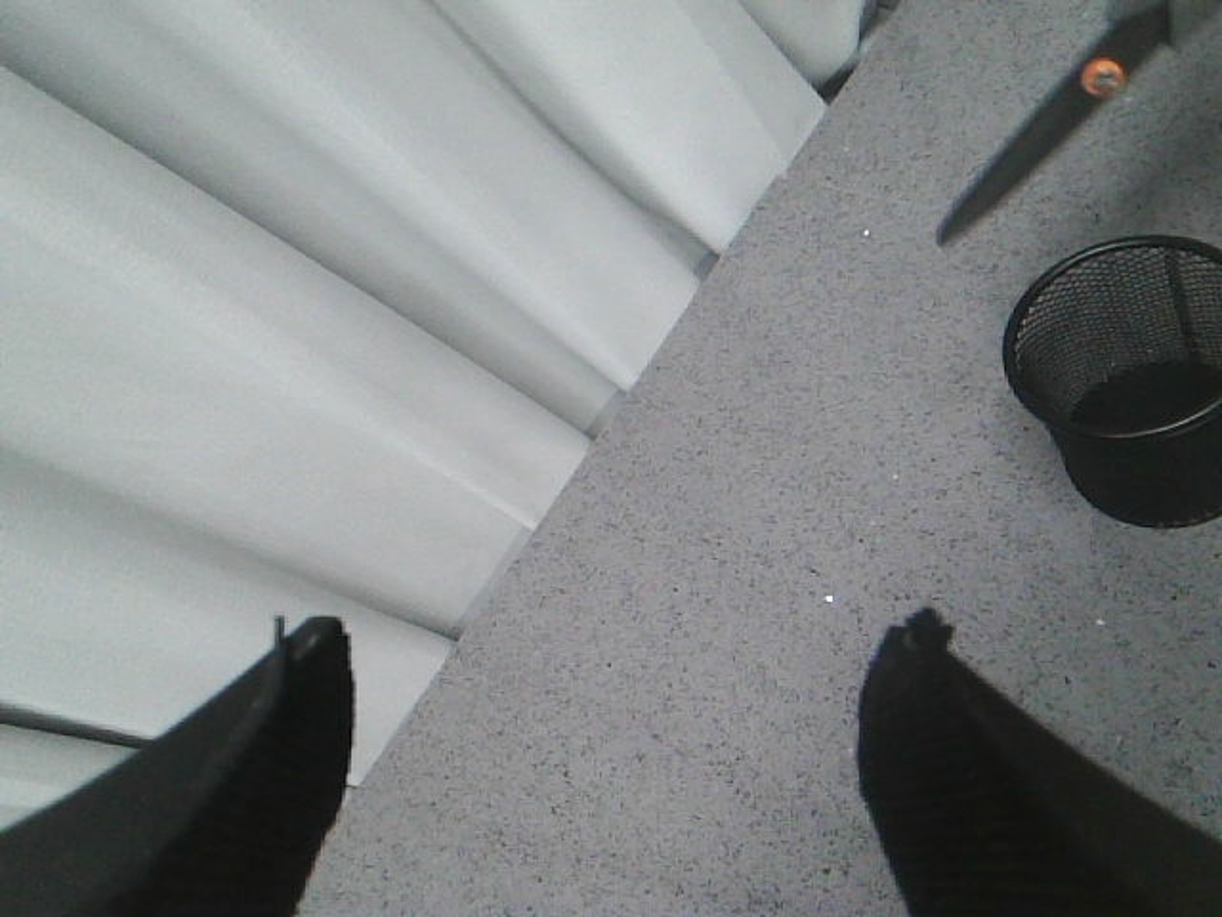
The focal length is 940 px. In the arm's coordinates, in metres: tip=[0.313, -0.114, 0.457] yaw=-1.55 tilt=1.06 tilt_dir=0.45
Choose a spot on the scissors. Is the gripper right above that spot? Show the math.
Scissors: pixel (1093, 81)
Where the gripper would land: below the image
Error right in the image ≈ 0.076 m
Error up in the image ≈ 0.208 m
Image right, in the arm's axes = (cos(yaw), sin(yaw)) = (cos(-1.55), sin(-1.55)) = (0.021, -1.000)
Image up, in the arm's axes = (-sin(yaw), cos(yaw)) = (1.000, 0.021)
Move = error right · image right + error up · image up = 0.076 · (0.021, -1.000) + 0.208 · (1.000, 0.021) = (0.210, -0.072) m
New position = tip + move = (0.313, -0.114) + (0.210, -0.072) = (0.523, -0.186) m
Distance to move = √(0.210² + (-0.072)²) = 0.222 m
Lined up (within 0.02 m)? 0.222 ≥ 0.02, so no
